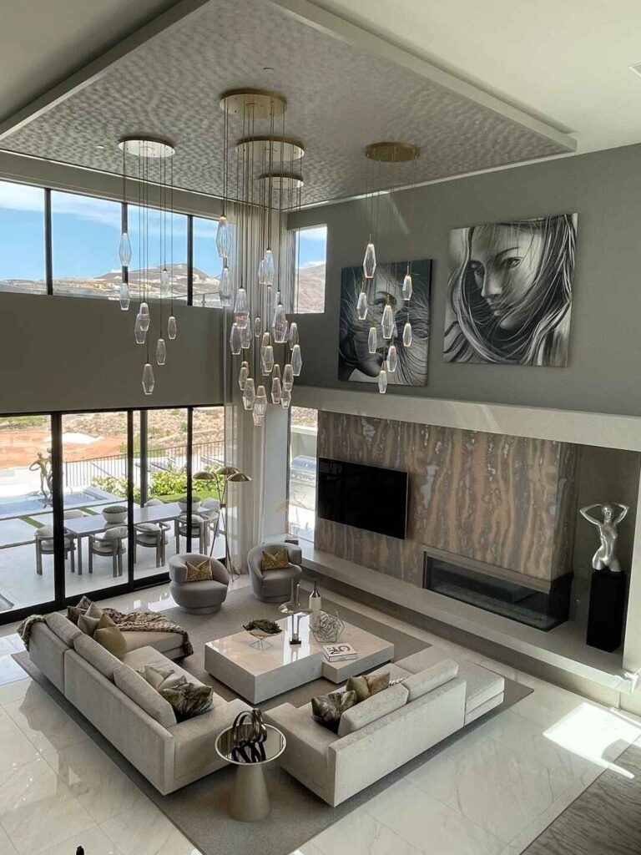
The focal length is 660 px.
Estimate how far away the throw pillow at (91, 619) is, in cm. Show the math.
Edge pixels: (91, 602), (91, 636)
Physical size ≈ 35.7 cm
Size in pixels = 636 − 602 = 34 px
Depth = focal length × physical size / size in pixels = 660 × 35.7 / 34 = 693.0 cm
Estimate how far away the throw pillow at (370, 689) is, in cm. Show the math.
Edge pixels: (351, 692), (389, 672)
Physical size ≈ 38.6 cm
Size in pixels = √((389 − 351)² + (692 − 672)²) = 43 px
Depth = focal length × physical size / size in pixels = 660 × 38.6 / 43 = 592.5 cm
